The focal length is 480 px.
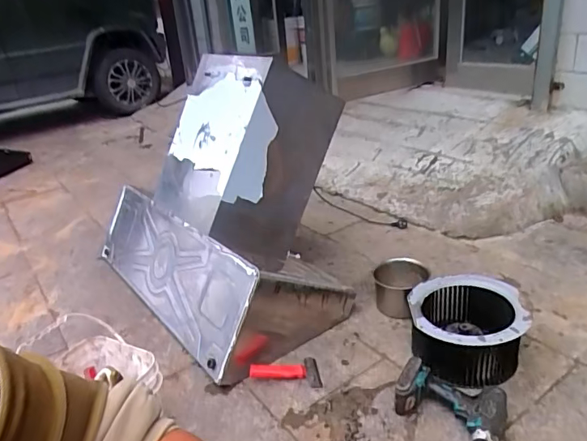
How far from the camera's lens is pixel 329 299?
1270 millimetres

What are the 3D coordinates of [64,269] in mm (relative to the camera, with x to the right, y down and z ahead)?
(-842, 180, 1763)

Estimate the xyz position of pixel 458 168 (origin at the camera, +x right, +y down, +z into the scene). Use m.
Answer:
(0.696, -0.220, 2.023)

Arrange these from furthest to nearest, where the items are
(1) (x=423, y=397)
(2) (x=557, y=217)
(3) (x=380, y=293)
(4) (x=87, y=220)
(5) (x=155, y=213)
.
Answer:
(4) (x=87, y=220) → (2) (x=557, y=217) → (5) (x=155, y=213) → (3) (x=380, y=293) → (1) (x=423, y=397)

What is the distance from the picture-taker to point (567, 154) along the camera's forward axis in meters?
1.864

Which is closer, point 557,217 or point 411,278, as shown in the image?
point 411,278

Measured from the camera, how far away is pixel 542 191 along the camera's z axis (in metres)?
1.795

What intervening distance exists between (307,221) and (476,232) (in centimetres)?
63.9

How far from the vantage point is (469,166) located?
78.80 inches

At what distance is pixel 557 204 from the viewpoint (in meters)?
1.754

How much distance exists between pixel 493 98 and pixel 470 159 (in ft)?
2.045

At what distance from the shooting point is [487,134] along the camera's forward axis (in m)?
2.268

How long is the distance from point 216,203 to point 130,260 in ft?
1.652

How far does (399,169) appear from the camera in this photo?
84.58 inches

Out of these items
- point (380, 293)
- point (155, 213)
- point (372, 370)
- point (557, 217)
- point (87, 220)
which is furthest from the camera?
point (87, 220)

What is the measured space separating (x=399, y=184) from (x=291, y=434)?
4.408 feet

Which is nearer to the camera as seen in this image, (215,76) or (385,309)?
(385,309)

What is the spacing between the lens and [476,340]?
0.978m

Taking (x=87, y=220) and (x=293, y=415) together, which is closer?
(x=293, y=415)

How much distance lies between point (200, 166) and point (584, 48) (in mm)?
1737

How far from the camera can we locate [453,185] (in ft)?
6.346

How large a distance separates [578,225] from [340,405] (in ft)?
3.839

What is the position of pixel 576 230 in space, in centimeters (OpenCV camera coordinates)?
(97.9, 3.5, 166.2)
